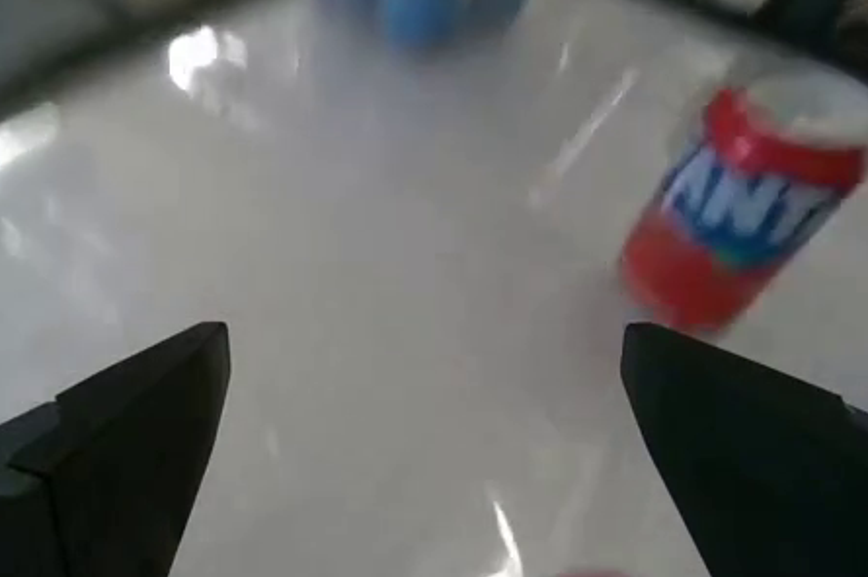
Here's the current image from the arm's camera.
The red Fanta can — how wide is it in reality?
about 6.0 centimetres
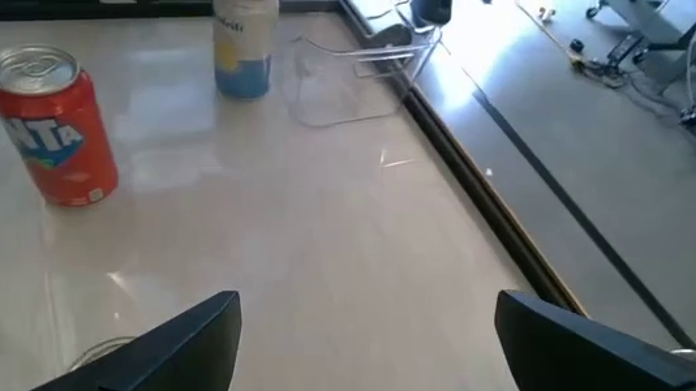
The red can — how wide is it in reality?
about 6.4 centimetres
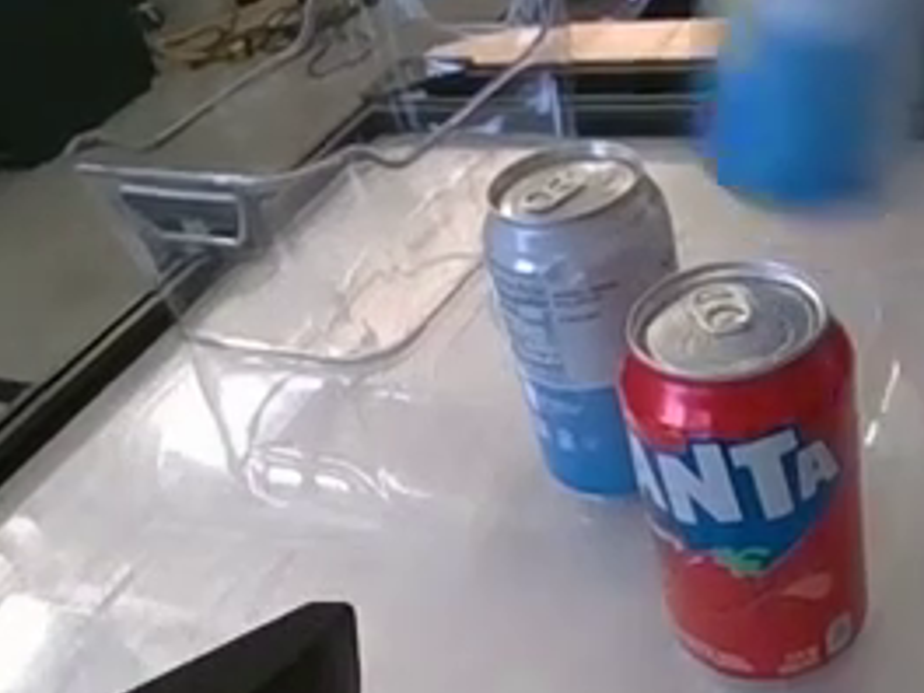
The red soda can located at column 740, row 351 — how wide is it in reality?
about 6.2 centimetres
